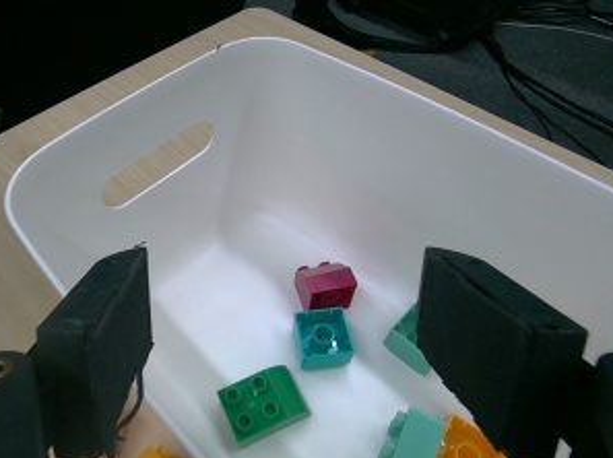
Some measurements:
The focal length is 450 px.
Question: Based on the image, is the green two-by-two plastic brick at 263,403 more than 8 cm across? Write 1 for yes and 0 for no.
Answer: 0

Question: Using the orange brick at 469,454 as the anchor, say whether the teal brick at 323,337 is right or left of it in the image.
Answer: Left.

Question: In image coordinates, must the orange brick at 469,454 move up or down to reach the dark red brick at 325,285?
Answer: Up.

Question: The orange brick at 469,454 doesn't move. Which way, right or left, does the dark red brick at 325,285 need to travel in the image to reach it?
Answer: Right.

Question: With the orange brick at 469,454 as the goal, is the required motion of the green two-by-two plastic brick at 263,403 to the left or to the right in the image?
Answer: Right.

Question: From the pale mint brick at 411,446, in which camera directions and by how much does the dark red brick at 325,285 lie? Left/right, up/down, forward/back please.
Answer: Left 3 cm, then up 8 cm, then forward 6 cm.

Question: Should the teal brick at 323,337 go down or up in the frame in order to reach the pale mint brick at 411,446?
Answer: Down.

